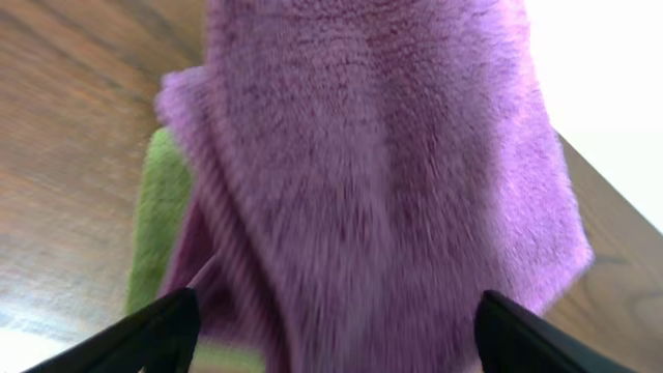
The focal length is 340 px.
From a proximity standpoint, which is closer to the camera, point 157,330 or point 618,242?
point 157,330

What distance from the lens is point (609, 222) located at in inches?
14.05

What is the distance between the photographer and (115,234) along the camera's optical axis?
148 mm

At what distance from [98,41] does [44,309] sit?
0.378ft

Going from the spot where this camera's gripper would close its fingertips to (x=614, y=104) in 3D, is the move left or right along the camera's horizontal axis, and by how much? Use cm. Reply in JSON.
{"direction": "right", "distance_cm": 27.6}

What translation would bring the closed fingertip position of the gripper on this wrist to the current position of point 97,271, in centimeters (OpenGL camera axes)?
(-10.2, -0.3, -5.0)

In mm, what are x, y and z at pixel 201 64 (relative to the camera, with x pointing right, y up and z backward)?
(-65, 60, -165)

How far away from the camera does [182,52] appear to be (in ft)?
0.53

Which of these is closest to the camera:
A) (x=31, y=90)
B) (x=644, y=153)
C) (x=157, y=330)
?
(x=157, y=330)

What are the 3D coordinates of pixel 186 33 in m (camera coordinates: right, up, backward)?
(-0.071, 0.075, -0.162)

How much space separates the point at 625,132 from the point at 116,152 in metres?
0.45

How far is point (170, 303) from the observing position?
0.271 feet

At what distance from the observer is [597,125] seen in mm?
339

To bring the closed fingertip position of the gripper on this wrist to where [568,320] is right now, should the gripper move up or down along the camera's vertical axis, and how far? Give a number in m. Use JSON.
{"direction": "down", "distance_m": 0.093}

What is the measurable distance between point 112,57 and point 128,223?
74 mm

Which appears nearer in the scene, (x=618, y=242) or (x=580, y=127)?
(x=580, y=127)

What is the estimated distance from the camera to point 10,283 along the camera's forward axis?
0.433 ft

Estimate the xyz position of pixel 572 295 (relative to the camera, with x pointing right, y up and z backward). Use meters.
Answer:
(0.228, -0.104, -0.319)

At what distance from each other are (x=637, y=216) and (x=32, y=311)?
539 mm

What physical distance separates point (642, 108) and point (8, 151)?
47.9 cm

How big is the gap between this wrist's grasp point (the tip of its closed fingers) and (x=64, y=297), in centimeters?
12.1

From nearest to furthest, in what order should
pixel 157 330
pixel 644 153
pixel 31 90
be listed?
pixel 157 330, pixel 31 90, pixel 644 153

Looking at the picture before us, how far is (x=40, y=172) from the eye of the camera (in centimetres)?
13.7

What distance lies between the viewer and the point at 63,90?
0.14 metres

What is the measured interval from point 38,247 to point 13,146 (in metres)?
0.04

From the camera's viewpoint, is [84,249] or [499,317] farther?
[84,249]

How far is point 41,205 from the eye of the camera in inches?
5.39
